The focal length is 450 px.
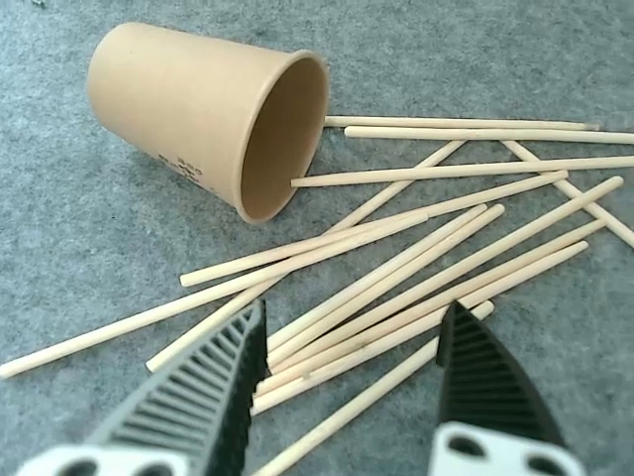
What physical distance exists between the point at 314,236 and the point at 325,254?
12 mm

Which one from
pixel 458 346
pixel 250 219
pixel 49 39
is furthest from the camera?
pixel 49 39

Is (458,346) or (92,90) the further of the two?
(92,90)

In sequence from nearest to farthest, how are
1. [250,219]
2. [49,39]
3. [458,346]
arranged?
[458,346], [250,219], [49,39]

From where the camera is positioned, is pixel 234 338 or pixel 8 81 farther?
pixel 8 81

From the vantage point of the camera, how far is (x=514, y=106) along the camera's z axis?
0.702ft

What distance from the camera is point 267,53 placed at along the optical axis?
14.8cm

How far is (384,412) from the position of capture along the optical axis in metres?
0.176

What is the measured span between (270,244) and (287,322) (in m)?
0.035

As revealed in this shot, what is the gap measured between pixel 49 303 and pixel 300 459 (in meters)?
0.123

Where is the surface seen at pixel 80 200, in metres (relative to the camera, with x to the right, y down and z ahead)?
(-0.107, -0.018, 0.204)

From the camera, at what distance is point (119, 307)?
190 millimetres

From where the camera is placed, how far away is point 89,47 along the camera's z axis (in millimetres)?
229

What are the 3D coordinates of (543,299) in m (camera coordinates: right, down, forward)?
(0.095, 0.025, 0.188)

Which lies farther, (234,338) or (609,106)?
(609,106)

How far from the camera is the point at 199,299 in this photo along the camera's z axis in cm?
18.3

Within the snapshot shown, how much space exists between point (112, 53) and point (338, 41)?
114mm

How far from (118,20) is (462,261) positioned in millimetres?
211

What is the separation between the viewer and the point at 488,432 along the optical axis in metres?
0.078

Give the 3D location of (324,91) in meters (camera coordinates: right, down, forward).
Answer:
(0.003, -0.059, 0.177)

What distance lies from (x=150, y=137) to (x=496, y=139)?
0.495 feet

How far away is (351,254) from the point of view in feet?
0.638

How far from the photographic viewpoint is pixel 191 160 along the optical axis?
15.5cm
